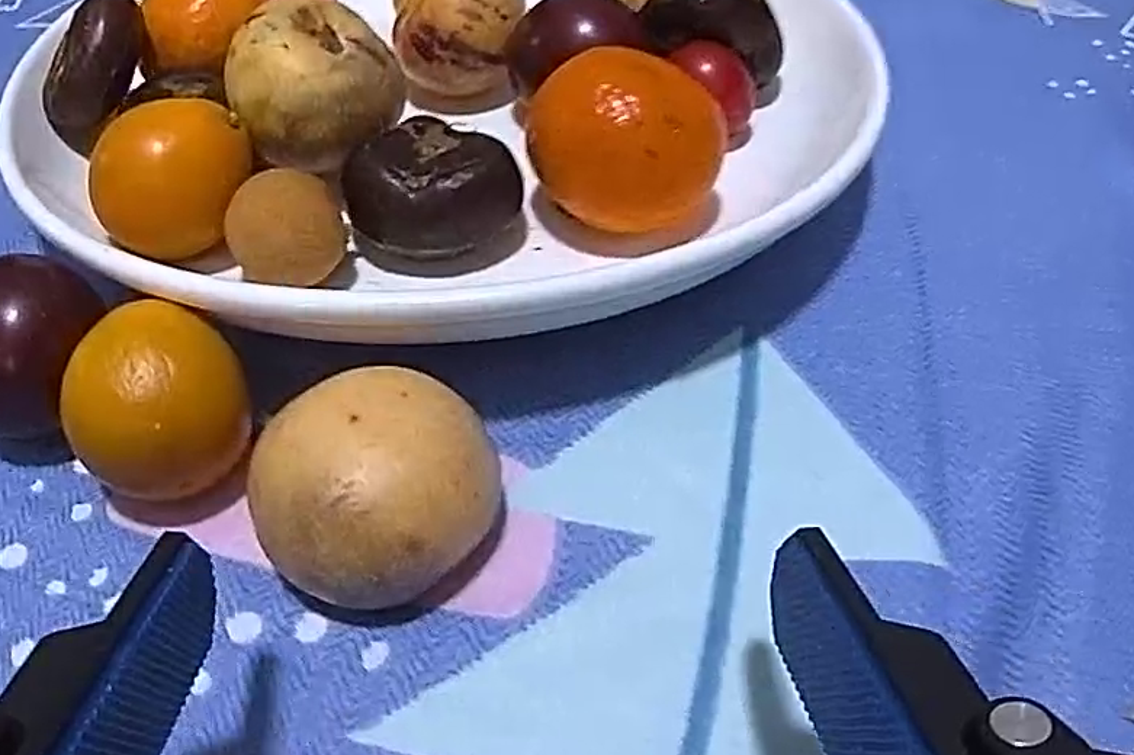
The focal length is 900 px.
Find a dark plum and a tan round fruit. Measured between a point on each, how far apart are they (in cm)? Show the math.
Dark plum: at (16, 344), depth: about 16.0 cm
Tan round fruit: at (372, 485), depth: about 13.8 cm
Difference across the image: about 7.9 cm
Depth difference = 16.0 - 13.8 = 2.2 cm
Distance = sqrt(difference across the image^2 + depth difference^2) = sqrt(7.9^2 + 2.2^2) = 8.2 cm
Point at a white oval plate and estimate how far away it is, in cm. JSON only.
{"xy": [812, 47], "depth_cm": 25.7}
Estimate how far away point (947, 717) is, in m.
0.07
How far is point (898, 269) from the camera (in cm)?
21.4
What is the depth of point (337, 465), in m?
0.14
